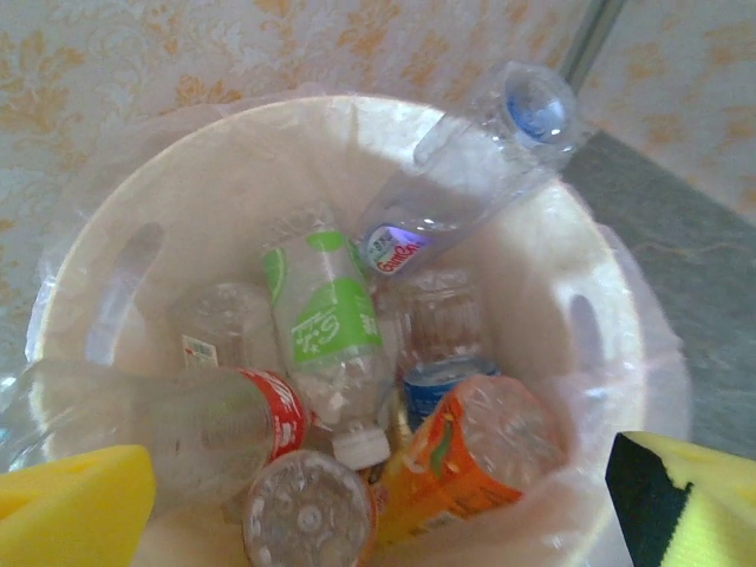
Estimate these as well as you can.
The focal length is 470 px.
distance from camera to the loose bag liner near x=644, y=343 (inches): 7.8
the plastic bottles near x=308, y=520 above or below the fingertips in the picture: below
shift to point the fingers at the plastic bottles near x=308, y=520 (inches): 1.1 left / 4.0 down
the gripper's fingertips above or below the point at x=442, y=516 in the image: above
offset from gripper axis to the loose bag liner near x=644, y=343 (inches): 4.5 right / 1.4 down
